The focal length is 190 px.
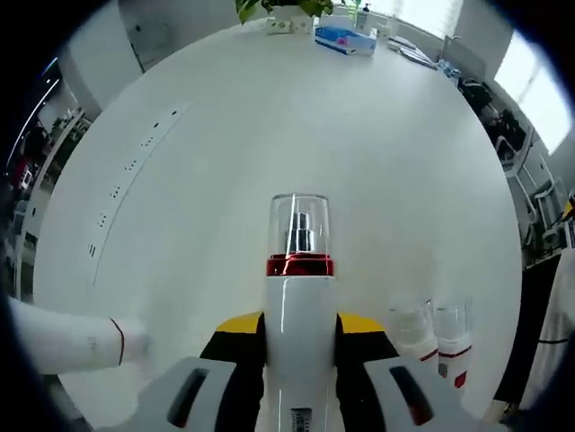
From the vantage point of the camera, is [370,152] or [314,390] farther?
[370,152]

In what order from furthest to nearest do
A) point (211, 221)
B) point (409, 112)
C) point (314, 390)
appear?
1. point (409, 112)
2. point (211, 221)
3. point (314, 390)

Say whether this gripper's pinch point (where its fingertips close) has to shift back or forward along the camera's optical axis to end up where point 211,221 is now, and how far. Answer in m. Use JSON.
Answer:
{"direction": "forward", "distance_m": 0.021}

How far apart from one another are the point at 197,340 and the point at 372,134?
25.8 cm

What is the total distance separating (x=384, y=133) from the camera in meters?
0.183

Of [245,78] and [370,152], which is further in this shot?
[245,78]

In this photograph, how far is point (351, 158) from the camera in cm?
16.7

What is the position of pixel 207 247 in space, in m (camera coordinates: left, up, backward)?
(0.070, -0.014, -0.138)

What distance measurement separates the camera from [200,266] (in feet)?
0.434

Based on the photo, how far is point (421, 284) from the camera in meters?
0.127

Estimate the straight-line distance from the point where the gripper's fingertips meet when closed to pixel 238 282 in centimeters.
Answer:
4.1

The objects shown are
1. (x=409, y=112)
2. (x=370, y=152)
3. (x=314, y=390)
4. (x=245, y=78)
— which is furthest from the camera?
(x=245, y=78)

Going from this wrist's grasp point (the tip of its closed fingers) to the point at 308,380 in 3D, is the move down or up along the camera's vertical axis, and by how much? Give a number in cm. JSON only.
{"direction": "down", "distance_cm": 2.6}

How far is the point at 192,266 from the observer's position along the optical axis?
13.2 cm

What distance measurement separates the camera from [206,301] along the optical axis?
0.123 m

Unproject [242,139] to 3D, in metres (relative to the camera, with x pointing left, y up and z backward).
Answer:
(0.056, 0.091, -0.176)

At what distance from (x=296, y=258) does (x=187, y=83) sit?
0.400 m

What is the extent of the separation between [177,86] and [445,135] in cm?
49.0

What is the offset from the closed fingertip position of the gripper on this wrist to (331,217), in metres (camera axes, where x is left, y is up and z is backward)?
(-0.030, 0.059, -0.022)

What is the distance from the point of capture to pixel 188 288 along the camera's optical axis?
0.414 ft

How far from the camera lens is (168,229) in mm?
142

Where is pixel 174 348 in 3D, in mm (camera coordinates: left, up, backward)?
(99, -97, -108)

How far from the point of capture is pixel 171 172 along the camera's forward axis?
0.164m

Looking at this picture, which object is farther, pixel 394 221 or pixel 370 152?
pixel 370 152

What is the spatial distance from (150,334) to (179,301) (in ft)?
0.164

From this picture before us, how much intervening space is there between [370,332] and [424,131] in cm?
25.8

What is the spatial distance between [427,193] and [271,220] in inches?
6.08
